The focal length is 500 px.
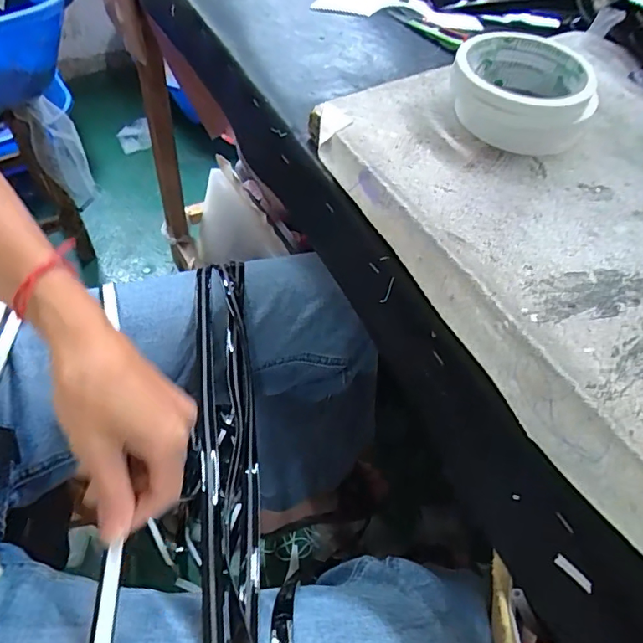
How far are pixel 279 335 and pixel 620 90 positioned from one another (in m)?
0.336

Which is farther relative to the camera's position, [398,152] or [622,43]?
[622,43]

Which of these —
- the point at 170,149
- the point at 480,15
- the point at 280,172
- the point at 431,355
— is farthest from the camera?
the point at 170,149

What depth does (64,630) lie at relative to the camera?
285 mm

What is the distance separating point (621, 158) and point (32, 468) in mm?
470

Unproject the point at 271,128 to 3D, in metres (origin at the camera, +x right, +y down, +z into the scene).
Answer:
(-0.039, -0.153, 0.400)

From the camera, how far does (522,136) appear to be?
0.328 m

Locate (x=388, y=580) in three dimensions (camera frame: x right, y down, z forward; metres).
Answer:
(0.043, 0.167, 0.325)

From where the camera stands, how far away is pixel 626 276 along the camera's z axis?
0.919ft

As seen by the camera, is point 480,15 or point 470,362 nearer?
point 470,362

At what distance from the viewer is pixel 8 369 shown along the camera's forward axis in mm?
365

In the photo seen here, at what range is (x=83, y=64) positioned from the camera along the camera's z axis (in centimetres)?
171.1

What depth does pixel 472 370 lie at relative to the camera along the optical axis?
0.270 m

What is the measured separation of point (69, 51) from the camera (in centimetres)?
167.4

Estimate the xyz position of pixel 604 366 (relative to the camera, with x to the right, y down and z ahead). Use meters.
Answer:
(0.138, 0.022, 0.246)

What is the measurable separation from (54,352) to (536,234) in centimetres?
27.6

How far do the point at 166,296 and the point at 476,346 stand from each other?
0.856ft

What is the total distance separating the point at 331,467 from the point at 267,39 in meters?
0.487

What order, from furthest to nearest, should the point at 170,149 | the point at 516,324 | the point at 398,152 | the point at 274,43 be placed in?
the point at 170,149
the point at 274,43
the point at 398,152
the point at 516,324

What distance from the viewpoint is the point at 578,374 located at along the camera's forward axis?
0.794ft

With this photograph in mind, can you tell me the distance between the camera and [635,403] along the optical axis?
0.770ft

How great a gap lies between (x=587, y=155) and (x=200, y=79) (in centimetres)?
37.6
